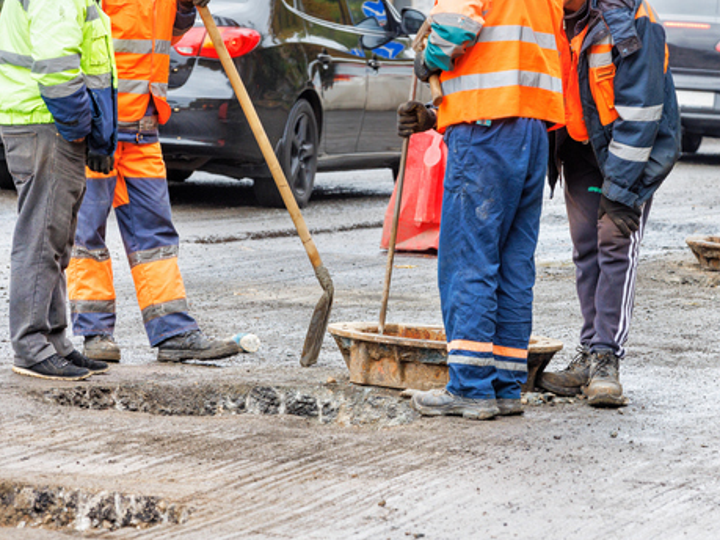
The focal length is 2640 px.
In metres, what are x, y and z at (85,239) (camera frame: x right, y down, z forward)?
(-1.13, -0.13, 10.85)

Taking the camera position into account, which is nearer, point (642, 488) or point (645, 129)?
point (642, 488)

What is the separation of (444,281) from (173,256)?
2.13 metres

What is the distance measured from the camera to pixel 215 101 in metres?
18.1

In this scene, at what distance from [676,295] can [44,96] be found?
222 inches

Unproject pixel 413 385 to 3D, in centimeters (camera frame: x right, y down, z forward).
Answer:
(20, 43, 973)

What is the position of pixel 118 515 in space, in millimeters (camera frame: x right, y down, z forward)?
(-651, 662, 7124)

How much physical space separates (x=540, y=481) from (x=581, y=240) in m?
2.85

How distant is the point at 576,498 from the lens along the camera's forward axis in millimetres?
7348

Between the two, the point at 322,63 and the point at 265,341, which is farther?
the point at 322,63

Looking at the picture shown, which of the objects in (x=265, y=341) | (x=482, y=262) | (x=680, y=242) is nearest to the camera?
(x=482, y=262)

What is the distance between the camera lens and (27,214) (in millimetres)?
10068

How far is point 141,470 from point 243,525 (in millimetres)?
911

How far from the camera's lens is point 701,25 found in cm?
2723

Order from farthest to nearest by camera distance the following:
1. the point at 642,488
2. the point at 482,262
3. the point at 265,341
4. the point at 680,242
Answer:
the point at 680,242
the point at 265,341
the point at 482,262
the point at 642,488

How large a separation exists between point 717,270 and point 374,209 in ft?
18.7

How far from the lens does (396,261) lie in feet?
54.0

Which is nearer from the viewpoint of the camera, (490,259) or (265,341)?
(490,259)

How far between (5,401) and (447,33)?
2.02 meters

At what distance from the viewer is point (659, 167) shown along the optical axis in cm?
974

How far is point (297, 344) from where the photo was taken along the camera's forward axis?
11558 mm

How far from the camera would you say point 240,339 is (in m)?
10.9

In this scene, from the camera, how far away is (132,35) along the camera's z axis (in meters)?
10.8
